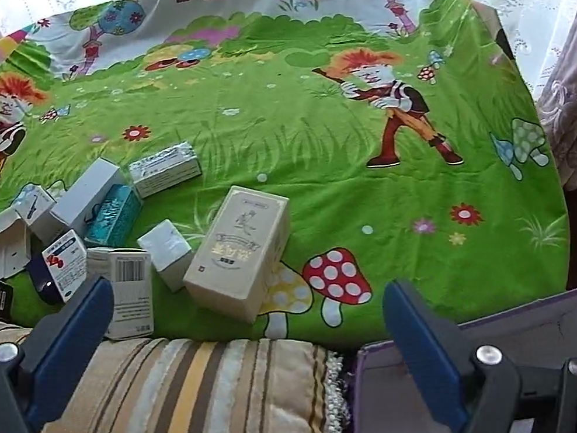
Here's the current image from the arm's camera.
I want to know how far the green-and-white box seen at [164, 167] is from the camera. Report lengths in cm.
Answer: 37.0
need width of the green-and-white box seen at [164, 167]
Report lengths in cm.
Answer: 4.1
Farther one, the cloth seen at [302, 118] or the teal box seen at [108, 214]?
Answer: cloth
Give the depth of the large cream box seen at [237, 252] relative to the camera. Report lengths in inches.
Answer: 10.4
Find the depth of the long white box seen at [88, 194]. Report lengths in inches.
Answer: 13.2
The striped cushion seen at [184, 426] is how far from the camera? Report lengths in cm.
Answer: 16.2
